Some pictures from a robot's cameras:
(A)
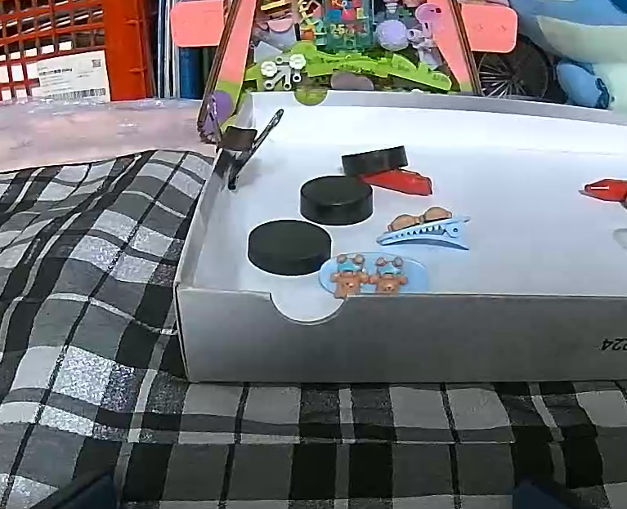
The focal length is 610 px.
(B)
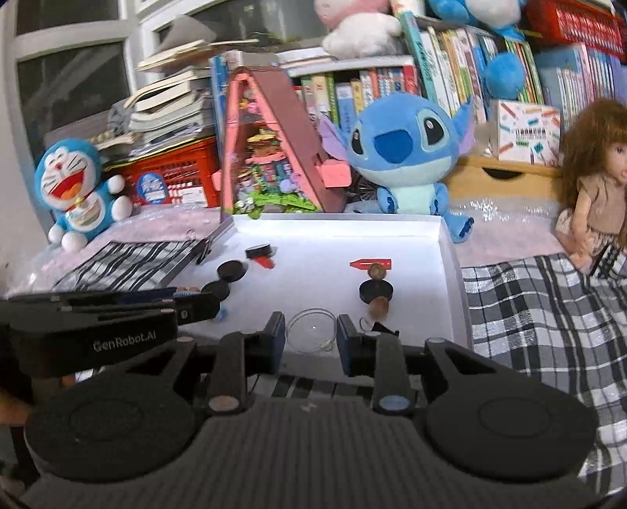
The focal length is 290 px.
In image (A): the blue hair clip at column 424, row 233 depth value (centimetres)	25.1
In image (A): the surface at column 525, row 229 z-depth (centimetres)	26.9
